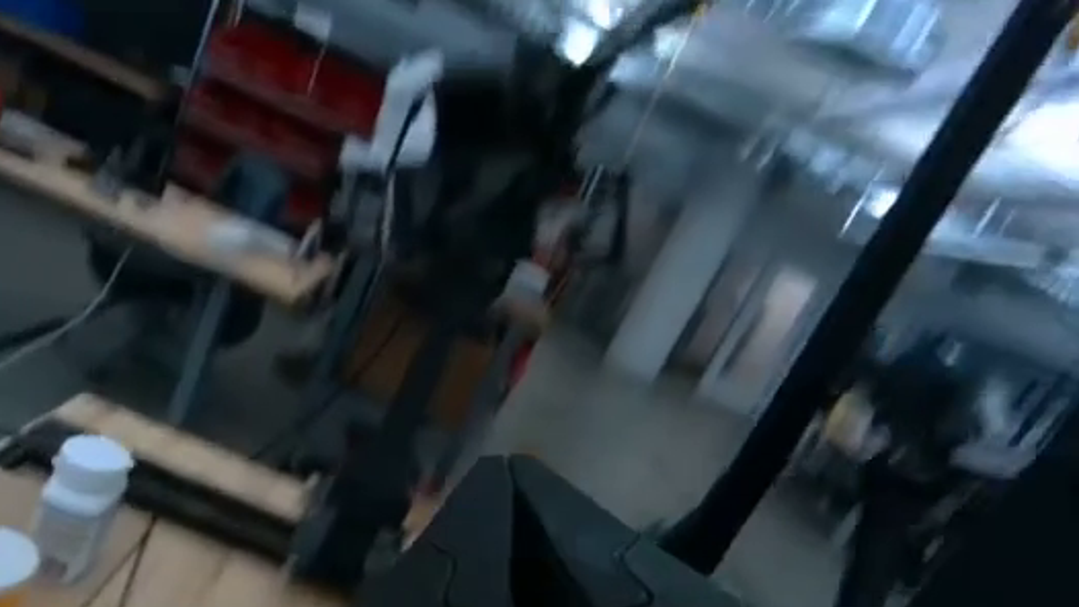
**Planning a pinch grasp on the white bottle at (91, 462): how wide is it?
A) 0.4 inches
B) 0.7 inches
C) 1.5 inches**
C)

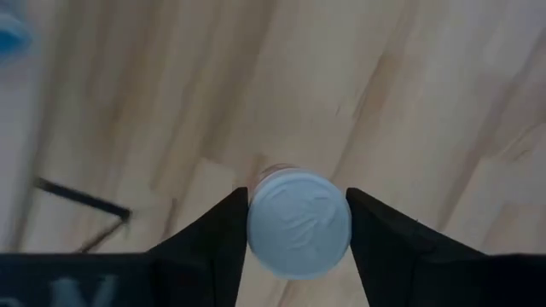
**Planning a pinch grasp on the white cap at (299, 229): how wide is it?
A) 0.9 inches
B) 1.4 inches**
B)

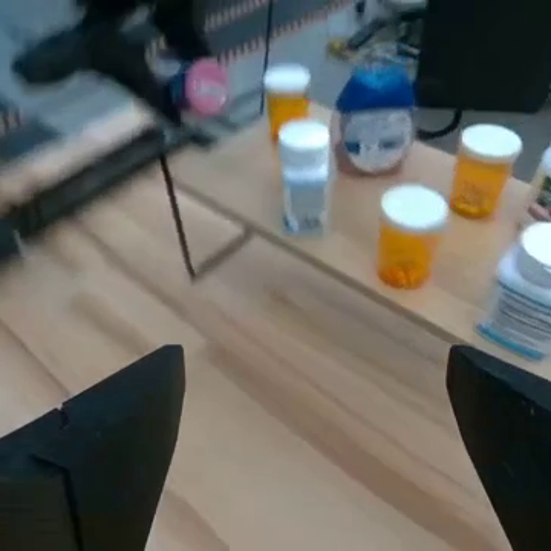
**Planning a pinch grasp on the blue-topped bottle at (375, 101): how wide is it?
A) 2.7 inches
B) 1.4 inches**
A)

